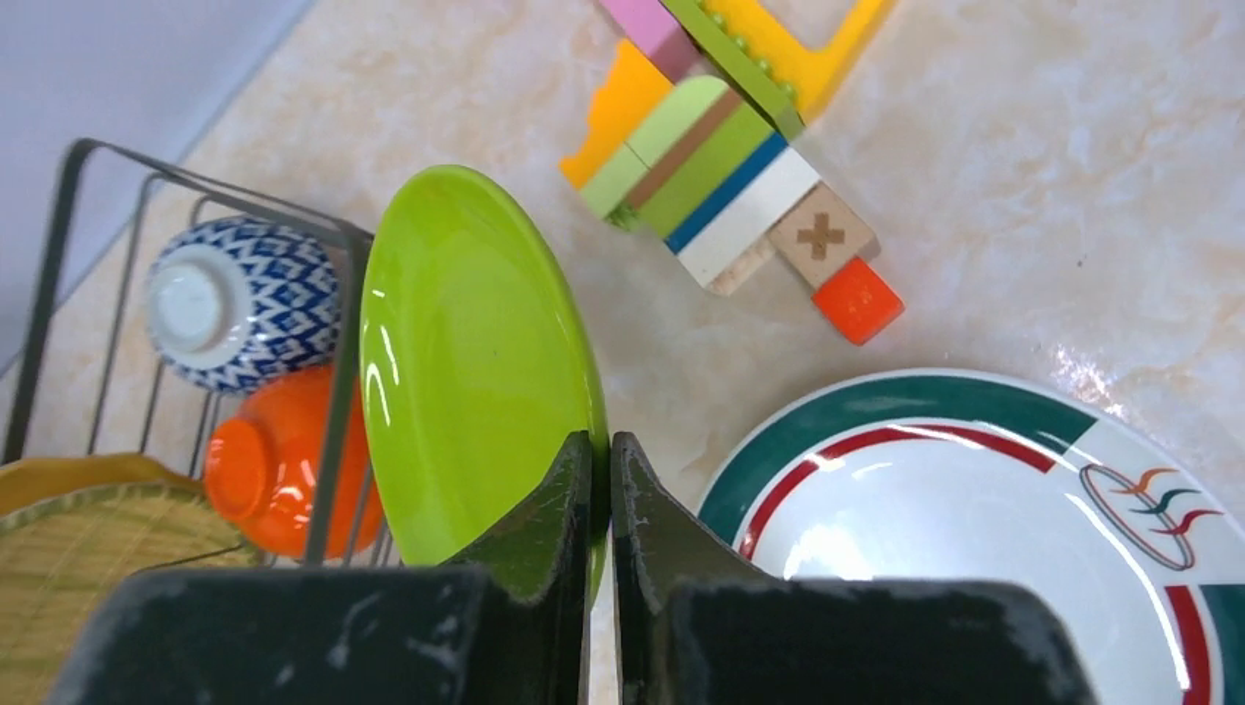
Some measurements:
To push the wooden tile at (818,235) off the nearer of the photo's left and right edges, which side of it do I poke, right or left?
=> Left.
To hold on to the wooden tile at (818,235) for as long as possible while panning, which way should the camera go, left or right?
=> Right.
